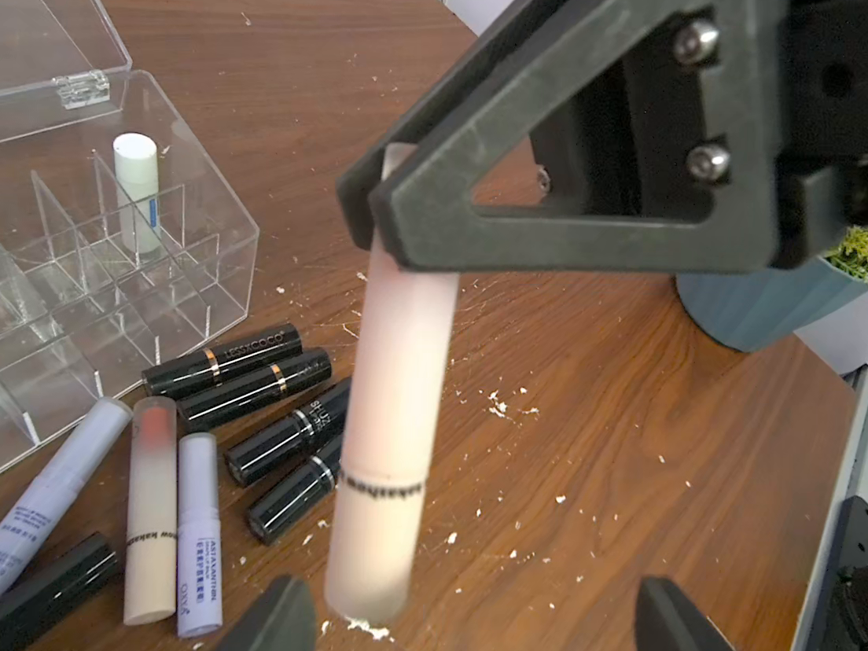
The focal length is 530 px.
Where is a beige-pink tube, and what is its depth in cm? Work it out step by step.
Position in the image: (391, 428)
Edges: (345, 428), (433, 441)
Size in pixels = √((433 - 345)² + (441 - 428)²) = 89 px
Actual size ≈ 1.7 cm
Distance = focal length · actual size / size in pixels = 530 · 1.7 / 89 = 10.1 cm
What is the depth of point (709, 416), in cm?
43.9
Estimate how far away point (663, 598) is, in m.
0.085
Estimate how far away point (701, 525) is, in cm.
36.9
